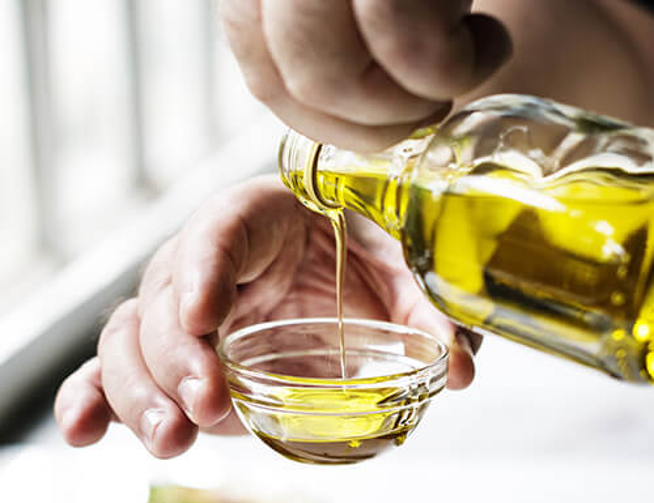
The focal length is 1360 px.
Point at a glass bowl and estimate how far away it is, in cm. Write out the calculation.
Pixel: (321, 393)
Edges: (229, 386), (444, 386)
Apparent span = 444 - 229 = 215 px
Physical span: about 7.0 cm
Depth = focal length * physical span / apparent span = 1360 * 7.0 / 215 = 44.3 cm
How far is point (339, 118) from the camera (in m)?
0.368
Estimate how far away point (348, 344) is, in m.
0.504
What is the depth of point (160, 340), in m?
0.476
